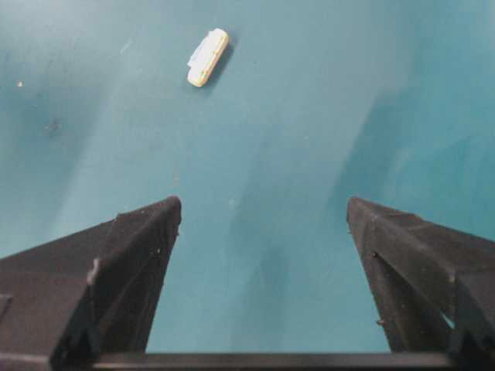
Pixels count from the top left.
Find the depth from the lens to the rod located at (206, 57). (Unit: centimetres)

Roughly 19.6cm.

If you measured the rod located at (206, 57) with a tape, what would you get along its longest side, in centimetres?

Maybe 2.5cm.

